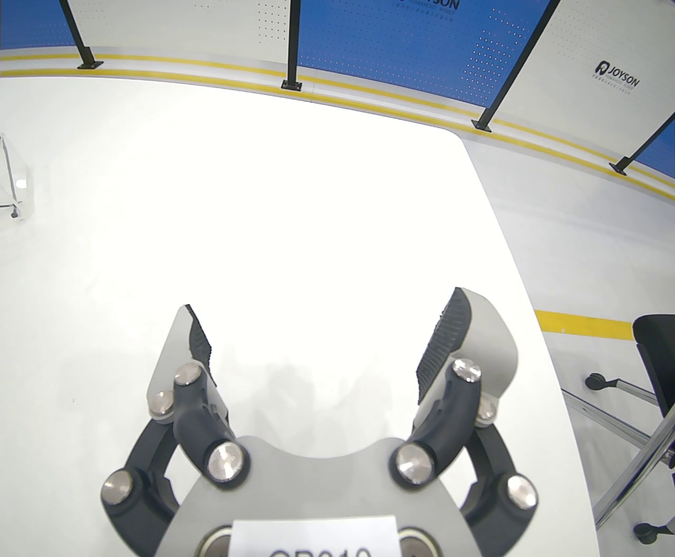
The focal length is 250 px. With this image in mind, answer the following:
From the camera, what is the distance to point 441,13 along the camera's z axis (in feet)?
3.759

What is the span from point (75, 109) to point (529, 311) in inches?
24.57

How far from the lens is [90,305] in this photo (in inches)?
7.57

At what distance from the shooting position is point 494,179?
1.428m

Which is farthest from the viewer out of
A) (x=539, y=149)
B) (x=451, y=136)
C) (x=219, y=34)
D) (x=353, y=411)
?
(x=539, y=149)

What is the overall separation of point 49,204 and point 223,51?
155.9 cm

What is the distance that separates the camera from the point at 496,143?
167.8 cm

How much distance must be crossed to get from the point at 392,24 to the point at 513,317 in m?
1.570

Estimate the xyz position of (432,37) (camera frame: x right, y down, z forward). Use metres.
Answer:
(0.521, -1.159, 1.221)

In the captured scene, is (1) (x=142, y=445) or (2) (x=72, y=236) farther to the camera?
(2) (x=72, y=236)

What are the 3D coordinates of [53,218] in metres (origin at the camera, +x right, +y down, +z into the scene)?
(-0.268, -0.046, 0.232)

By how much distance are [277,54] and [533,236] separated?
1.608 m

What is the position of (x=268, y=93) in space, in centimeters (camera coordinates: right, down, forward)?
(-33.1, -93.3, 135.2)

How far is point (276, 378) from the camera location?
180mm

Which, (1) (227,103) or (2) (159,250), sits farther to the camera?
(1) (227,103)

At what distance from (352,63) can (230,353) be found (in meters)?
1.625

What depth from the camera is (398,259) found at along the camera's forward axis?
254mm

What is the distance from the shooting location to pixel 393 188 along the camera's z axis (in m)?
0.315

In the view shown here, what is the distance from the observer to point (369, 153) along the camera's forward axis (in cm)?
35.1

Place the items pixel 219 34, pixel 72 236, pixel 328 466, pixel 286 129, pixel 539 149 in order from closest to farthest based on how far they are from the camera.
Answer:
pixel 328 466
pixel 72 236
pixel 286 129
pixel 219 34
pixel 539 149

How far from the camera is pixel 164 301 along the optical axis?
202mm

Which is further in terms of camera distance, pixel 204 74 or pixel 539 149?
pixel 539 149

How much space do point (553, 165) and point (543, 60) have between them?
2.368 feet
